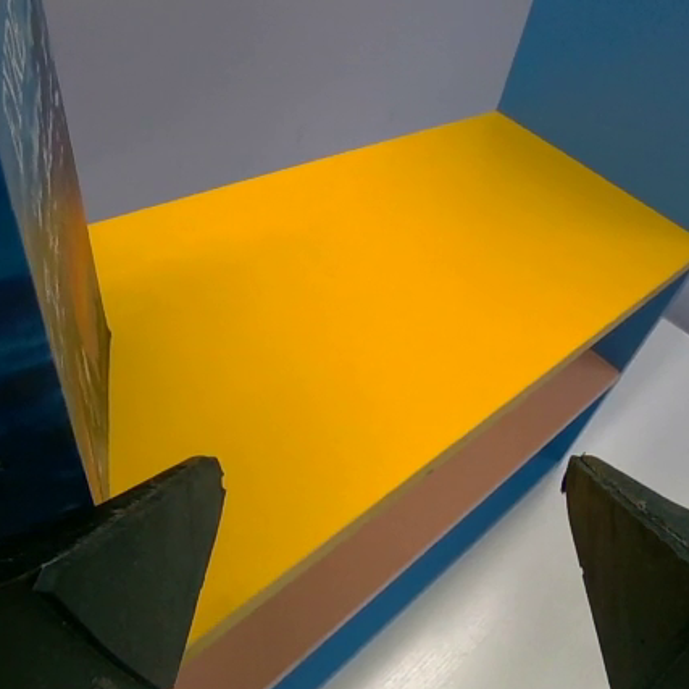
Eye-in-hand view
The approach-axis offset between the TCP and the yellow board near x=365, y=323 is 137 millimeters.
